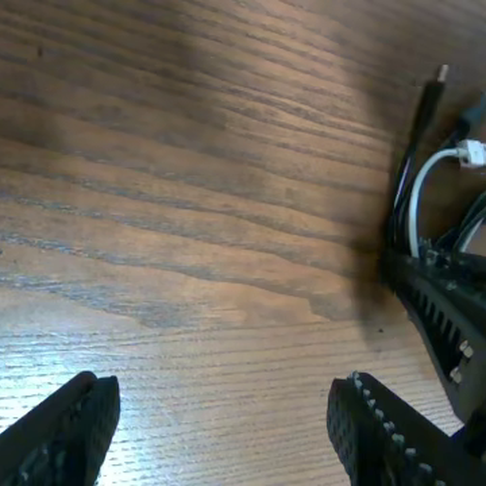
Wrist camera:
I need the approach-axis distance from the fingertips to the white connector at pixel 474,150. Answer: 0.154 m more.
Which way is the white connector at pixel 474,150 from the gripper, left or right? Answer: Easy: right.
